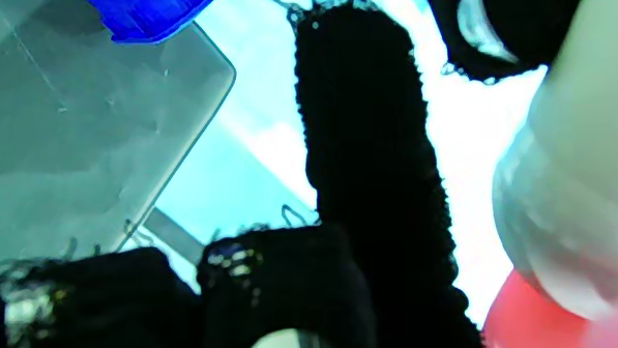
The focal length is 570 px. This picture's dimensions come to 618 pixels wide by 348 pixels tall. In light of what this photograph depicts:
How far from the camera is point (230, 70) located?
0.570 metres

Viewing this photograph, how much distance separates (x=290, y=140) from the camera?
0.614 meters

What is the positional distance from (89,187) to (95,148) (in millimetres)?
34

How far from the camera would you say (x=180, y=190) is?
52.9cm

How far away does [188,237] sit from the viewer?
529mm

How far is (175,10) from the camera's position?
35.6cm

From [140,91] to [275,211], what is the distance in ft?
0.601

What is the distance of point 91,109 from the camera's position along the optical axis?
0.482m

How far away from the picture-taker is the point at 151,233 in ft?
1.660

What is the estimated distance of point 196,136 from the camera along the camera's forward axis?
1.775ft

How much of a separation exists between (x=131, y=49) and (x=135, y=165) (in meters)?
0.104

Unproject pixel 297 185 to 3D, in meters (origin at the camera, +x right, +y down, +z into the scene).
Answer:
(-0.012, 0.013, 0.614)

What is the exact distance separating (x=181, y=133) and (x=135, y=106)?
0.161ft

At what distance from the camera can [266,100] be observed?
0.598 meters

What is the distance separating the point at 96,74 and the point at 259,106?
168 mm

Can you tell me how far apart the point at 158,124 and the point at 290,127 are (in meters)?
0.151

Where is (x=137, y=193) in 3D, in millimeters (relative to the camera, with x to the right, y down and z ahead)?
(-150, 17, 500)

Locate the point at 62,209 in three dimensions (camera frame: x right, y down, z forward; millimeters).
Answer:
(-197, 28, 458)
